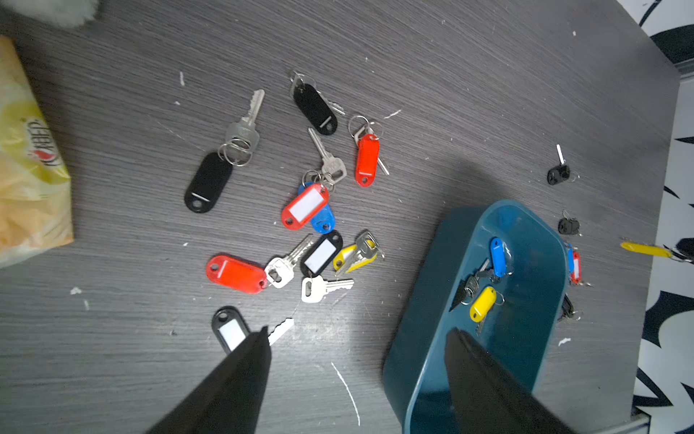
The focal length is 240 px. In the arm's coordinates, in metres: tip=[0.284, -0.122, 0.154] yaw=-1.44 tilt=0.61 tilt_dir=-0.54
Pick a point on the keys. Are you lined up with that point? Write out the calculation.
Keys: pixel (471, 283)
Spot straight below the gripper: (291, 267)
Gap right in the picture ≈ 0.222 m
Gap up in the picture ≈ -0.037 m
Picture right, in the arm's axes = (cos(yaw), sin(yaw)) = (cos(-1.44), sin(-1.44)) = (0.130, -0.991)
Picture up, in the arm's axes = (-sin(yaw), cos(yaw)) = (0.991, 0.130)
Move = gap right * picture right + gap up * picture up = 0.222 * (0.130, -0.991) + (-0.037) * (0.991, 0.130) = (-0.008, -0.225) m
Goal = tip + move = (0.284, -0.122) + (-0.008, -0.225) = (0.276, -0.347) m
Distance to move = sqrt((-0.008)^2 + (-0.225)^2) = 0.225 m
Lined up (within 0.02 m)? 0.225 >= 0.02, so no
